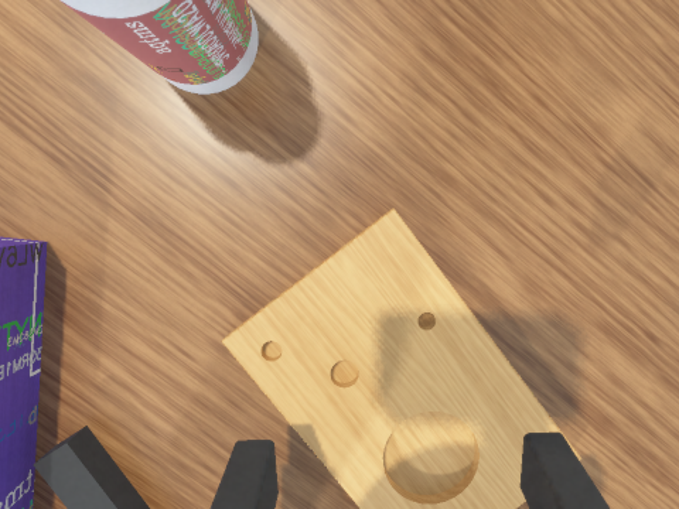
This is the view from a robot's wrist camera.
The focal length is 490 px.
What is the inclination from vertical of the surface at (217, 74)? 0 degrees
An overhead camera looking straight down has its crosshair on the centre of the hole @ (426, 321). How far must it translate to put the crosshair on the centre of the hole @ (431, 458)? 6 centimetres
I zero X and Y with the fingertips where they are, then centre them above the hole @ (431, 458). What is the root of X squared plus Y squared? 3 centimetres
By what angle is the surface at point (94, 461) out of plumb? 0 degrees
